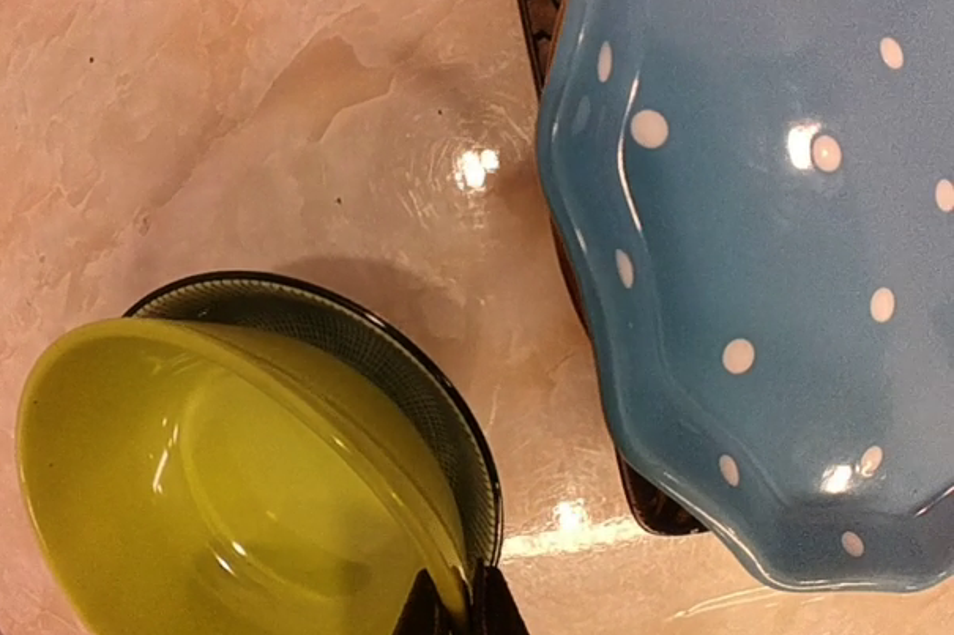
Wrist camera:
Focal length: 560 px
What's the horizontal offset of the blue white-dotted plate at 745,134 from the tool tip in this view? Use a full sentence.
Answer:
With respect to the gripper tips, the lateral displacement of the blue white-dotted plate at 745,134 is 56 mm to the right.
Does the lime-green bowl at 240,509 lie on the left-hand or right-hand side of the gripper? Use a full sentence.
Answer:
To reach the lime-green bowl at 240,509, the hand has to go left.
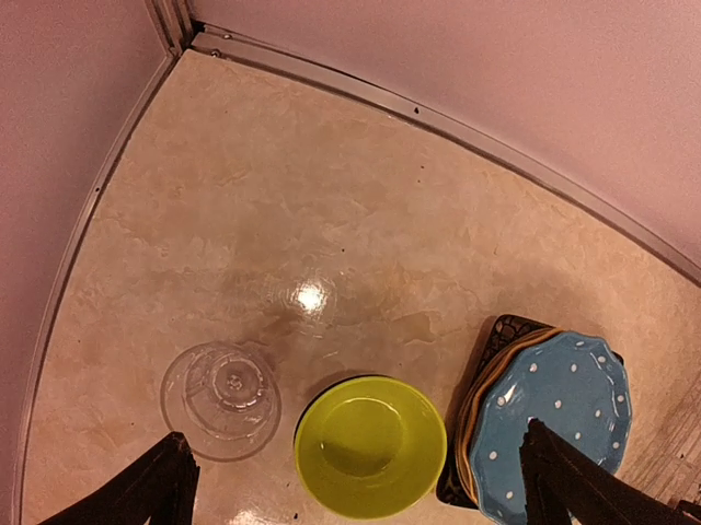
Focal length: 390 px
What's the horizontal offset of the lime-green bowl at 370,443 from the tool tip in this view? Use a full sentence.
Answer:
With respect to the gripper tips, the lateral displacement of the lime-green bowl at 370,443 is 15 mm to the right.
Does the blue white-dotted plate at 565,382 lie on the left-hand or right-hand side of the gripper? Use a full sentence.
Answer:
To reach the blue white-dotted plate at 565,382, the hand has to go right.
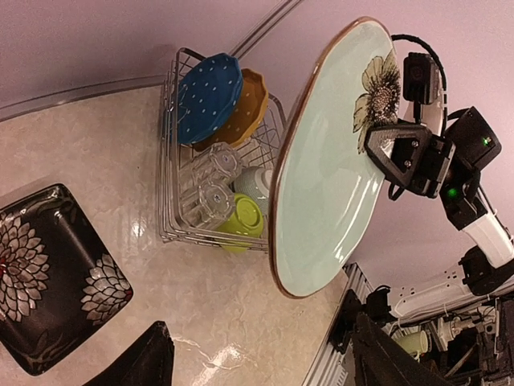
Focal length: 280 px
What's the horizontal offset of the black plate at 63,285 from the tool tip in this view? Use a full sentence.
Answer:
With respect to the gripper tips, the lateral displacement of the black plate at 63,285 is 250 mm to the left.
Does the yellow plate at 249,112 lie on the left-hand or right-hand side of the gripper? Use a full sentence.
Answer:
To reach the yellow plate at 249,112, the hand has to go left.
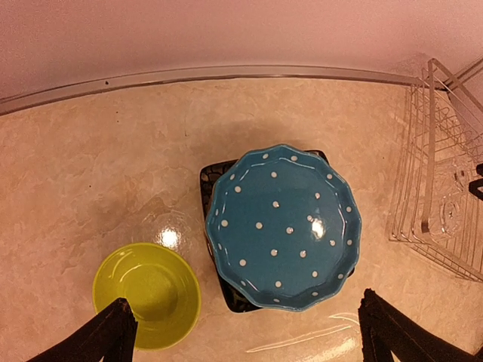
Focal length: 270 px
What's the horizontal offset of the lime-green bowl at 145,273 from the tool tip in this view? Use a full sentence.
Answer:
With respect to the gripper tips, the lateral displacement of the lime-green bowl at 145,273 is 111 mm to the left.
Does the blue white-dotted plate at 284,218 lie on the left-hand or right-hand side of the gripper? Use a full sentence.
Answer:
To reach the blue white-dotted plate at 284,218, the hand has to go right.
